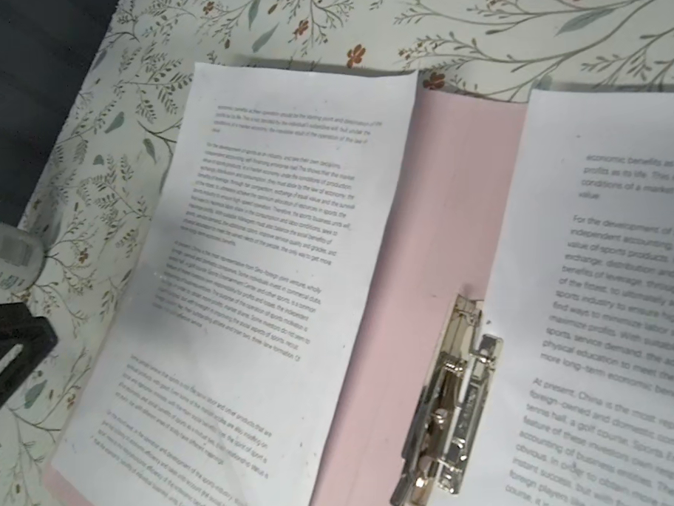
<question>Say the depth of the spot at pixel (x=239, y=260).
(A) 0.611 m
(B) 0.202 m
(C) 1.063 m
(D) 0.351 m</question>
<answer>D</answer>
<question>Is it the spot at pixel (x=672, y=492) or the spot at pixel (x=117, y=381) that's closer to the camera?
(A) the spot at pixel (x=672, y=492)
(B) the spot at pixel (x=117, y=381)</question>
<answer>A</answer>
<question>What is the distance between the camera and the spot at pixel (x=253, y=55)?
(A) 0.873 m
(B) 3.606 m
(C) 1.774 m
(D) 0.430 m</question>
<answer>D</answer>
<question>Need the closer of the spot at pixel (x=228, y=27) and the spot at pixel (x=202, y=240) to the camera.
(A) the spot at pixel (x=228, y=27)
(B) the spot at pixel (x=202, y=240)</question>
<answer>B</answer>
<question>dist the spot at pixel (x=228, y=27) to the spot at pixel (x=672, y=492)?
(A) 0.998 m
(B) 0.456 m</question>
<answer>B</answer>
